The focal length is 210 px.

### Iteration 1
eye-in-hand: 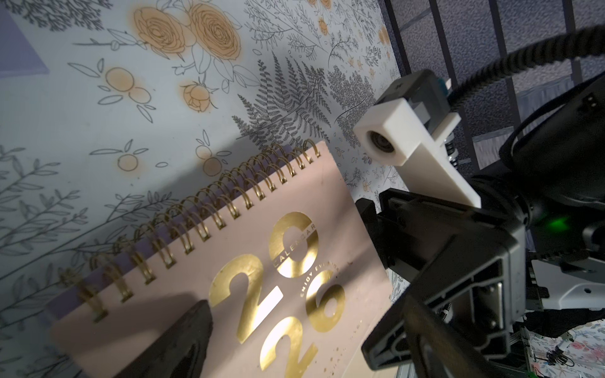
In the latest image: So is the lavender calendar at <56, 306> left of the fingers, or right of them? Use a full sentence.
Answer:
Relative to the gripper, the lavender calendar at <56, 306> is on the left.

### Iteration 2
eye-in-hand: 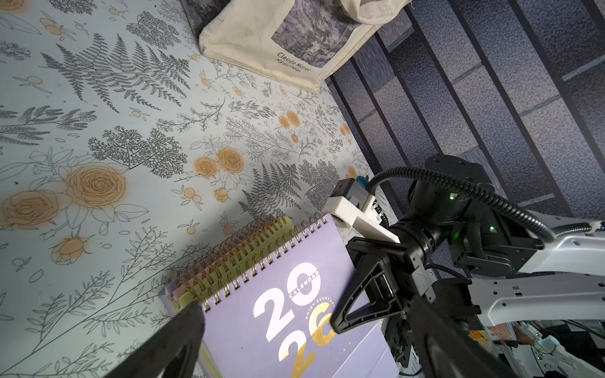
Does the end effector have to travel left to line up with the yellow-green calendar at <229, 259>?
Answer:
yes
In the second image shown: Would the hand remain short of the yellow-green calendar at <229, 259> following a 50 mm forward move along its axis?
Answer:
yes
